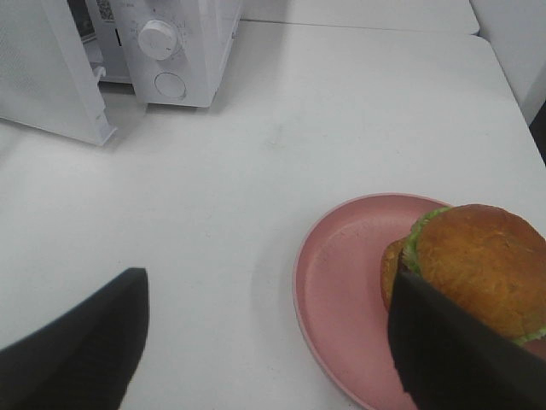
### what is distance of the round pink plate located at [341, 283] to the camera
About 374 millimeters.

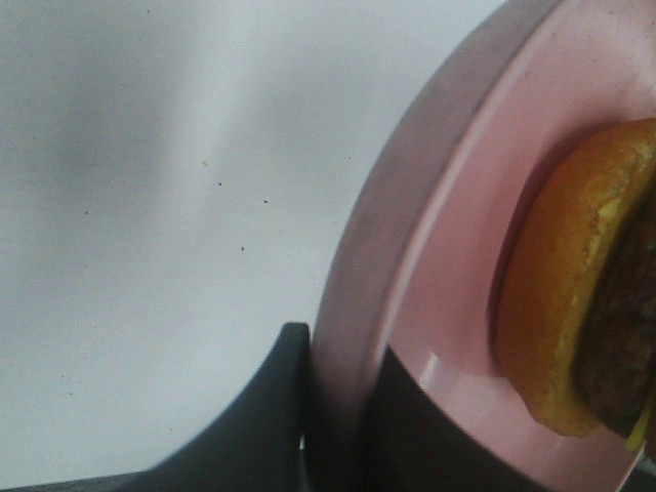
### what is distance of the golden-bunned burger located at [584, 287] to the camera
About 136 millimeters.

